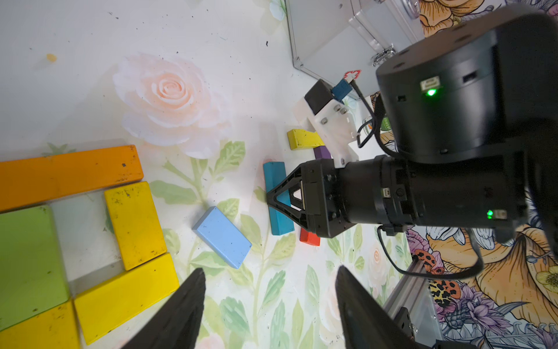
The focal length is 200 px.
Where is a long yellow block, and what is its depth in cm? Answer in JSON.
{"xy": [117, 299], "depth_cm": 14.0}
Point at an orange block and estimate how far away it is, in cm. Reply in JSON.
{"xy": [61, 175], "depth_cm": 13.6}
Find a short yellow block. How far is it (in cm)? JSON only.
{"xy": [47, 331], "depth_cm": 11.8}
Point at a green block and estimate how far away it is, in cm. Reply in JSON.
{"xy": [43, 288], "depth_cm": 12.0}
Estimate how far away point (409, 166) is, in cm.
15.4
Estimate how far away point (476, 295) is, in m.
0.522
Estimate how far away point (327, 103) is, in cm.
21.0
